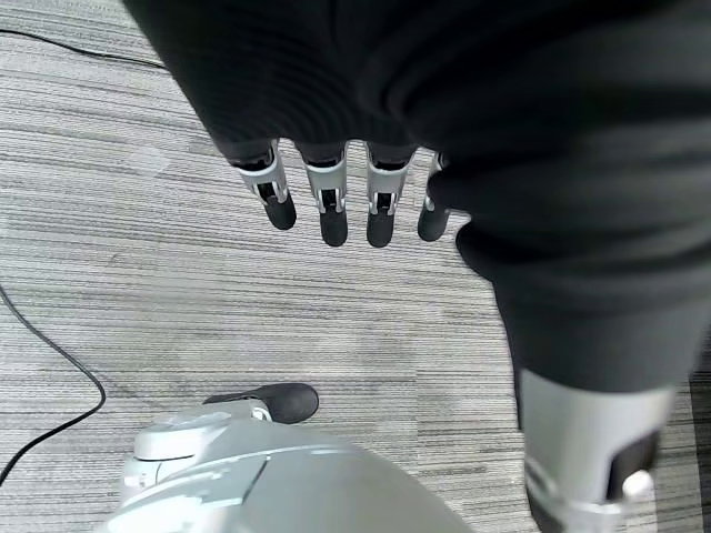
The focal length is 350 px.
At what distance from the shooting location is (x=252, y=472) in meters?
0.197

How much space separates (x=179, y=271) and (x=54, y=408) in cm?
25.8

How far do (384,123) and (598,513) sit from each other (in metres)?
0.097

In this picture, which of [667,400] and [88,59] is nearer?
[667,400]

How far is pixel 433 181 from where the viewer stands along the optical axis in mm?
69

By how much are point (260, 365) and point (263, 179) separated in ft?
1.581

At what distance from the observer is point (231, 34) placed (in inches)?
2.39

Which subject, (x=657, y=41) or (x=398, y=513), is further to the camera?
(x=398, y=513)

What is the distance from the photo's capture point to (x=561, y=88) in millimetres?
43

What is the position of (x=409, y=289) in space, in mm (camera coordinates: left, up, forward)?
(-89, -5, 658)

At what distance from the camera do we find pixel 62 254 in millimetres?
534

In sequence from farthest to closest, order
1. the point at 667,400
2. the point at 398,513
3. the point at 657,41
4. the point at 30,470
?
the point at 30,470 > the point at 398,513 > the point at 667,400 > the point at 657,41

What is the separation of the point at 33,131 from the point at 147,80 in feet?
0.632

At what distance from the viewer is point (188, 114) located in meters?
0.606

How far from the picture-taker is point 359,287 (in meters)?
0.632

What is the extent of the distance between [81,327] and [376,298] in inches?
18.31

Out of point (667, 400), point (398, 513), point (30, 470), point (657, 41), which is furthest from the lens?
point (30, 470)

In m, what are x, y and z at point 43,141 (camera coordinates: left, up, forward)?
(0.503, 0.229, 0.546)

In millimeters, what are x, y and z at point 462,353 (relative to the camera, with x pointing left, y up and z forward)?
(-193, -130, 669)

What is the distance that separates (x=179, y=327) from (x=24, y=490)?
30.0cm

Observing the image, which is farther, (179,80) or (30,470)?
(30,470)

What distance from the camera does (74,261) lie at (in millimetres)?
537

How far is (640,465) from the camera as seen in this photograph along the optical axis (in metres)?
0.066
